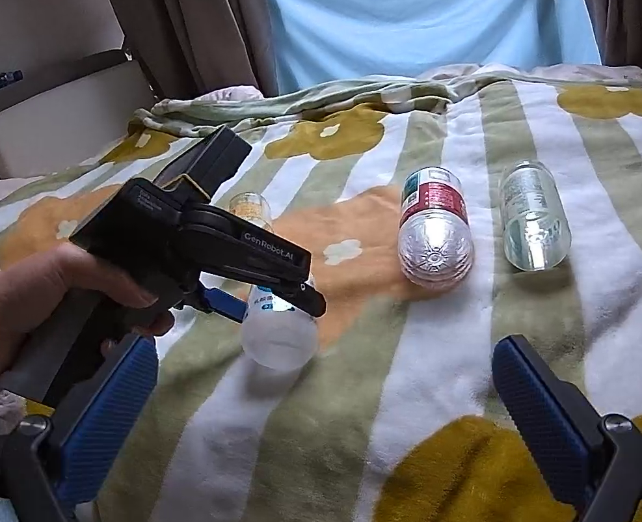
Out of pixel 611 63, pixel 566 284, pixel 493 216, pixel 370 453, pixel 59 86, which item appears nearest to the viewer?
pixel 370 453

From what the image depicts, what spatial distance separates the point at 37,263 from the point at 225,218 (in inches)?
4.38

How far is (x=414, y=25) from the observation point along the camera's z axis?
3.539 ft

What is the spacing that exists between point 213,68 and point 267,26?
22.8 cm

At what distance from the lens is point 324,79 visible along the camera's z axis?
4.206 ft

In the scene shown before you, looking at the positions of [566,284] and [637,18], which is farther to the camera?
[637,18]

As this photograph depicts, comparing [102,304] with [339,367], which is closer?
[102,304]

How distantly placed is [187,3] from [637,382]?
1374 mm

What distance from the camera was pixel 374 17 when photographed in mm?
1102

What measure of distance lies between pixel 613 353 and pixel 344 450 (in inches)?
7.70

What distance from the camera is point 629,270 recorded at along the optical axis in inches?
10.24

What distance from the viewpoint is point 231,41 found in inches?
42.93

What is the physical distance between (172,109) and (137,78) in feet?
1.384

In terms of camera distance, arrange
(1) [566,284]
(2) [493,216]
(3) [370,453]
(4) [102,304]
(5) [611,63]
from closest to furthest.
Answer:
(4) [102,304] < (3) [370,453] < (1) [566,284] < (2) [493,216] < (5) [611,63]

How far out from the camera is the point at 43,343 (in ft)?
0.541

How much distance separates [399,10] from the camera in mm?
1064

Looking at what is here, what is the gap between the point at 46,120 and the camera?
92.0cm

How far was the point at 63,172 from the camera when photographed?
81.4 cm

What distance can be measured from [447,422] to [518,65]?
121.4 centimetres

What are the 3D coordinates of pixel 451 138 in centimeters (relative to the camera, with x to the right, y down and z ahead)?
(20.6, -19.0, 58.9)

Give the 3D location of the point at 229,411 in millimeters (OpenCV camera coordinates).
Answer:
(-67, 113, 278)

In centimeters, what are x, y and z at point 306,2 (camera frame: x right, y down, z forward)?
(-4.8, -85.4, 113.5)
